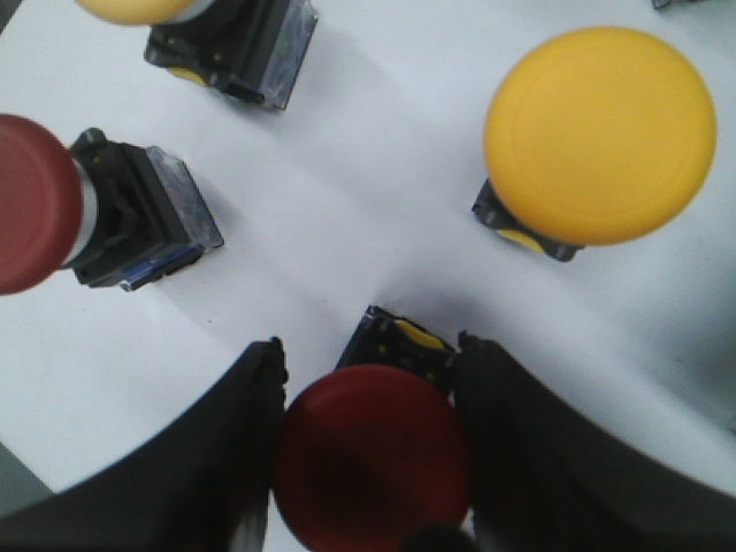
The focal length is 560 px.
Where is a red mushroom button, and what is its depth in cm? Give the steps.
Location: (370, 453)
Edges: (276, 458), (469, 458)
Apparent size = 469 - 276 = 193 px
True size ≈ 3.6 cm
Depth = focal length × true size / apparent size = 560 × 3.6 / 193 = 10.4 cm
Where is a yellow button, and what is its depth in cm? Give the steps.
Location: (598, 135)
Edges: (584, 246), (617, 28)
Apparent size = √((617 - 584)² + (246 - 28)²) = 220 px
True size ≈ 3.8 cm
Depth = focal length × true size / apparent size = 560 × 3.8 / 220 = 9.7 cm
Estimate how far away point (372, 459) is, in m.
0.102
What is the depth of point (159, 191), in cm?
16.0
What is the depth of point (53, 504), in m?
0.065
